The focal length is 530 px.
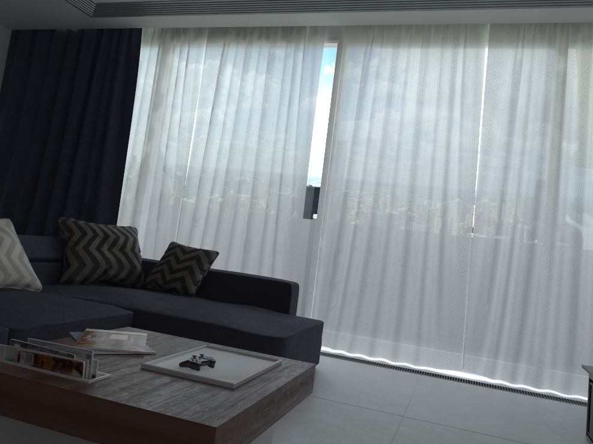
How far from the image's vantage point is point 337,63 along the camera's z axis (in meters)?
4.36

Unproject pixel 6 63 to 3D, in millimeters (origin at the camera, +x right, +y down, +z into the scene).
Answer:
(-2939, -1610, 5276)

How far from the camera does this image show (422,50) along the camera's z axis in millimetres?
3989

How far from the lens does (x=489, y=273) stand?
3738 mm

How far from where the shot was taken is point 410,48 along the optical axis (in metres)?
4.04

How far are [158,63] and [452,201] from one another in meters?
2.88

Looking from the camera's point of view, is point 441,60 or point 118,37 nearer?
point 441,60

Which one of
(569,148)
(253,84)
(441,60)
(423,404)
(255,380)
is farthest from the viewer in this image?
(253,84)

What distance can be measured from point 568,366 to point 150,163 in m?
3.63

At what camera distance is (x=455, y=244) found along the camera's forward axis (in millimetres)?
3856

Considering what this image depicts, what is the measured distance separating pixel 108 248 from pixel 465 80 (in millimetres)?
2855

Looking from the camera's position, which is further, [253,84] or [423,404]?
[253,84]

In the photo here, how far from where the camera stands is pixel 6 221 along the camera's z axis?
10.1 feet

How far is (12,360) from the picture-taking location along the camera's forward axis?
1.50 m

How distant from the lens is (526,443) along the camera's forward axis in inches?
97.8

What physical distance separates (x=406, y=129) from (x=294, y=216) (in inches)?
44.3

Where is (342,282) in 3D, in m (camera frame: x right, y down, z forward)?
(0.35, 0.46, 4.10)

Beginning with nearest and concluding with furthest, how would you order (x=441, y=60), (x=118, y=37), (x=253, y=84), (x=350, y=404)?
1. (x=350, y=404)
2. (x=441, y=60)
3. (x=253, y=84)
4. (x=118, y=37)

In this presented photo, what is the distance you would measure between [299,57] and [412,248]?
6.02ft

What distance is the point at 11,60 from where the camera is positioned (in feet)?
17.3

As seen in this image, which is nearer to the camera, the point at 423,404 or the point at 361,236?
the point at 423,404

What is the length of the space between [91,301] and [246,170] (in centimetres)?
185

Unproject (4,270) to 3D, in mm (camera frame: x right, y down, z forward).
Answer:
(-1528, 254, 2813)
